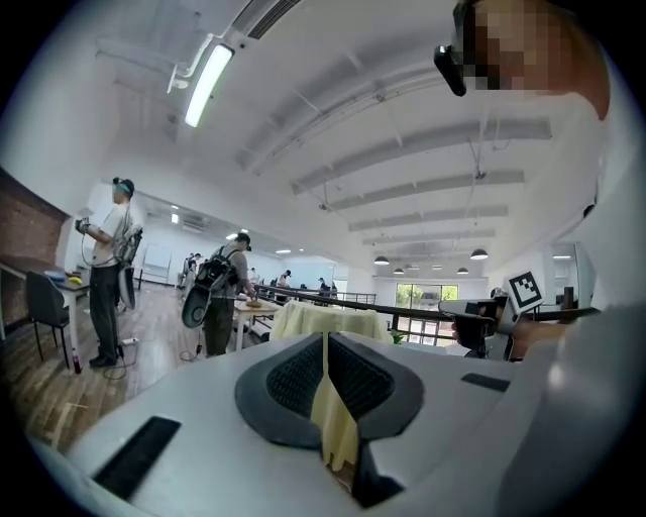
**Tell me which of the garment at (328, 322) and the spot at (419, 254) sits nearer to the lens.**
The garment at (328, 322).

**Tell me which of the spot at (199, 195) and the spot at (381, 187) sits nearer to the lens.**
The spot at (199, 195).

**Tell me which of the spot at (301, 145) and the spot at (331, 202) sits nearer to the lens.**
The spot at (301, 145).

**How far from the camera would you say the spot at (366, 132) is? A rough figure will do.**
2.1 meters.

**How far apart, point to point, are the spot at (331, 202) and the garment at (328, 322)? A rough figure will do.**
4.9 meters.

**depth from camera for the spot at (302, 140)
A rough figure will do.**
2.2 meters.

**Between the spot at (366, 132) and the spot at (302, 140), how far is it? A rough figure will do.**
1.1 meters.

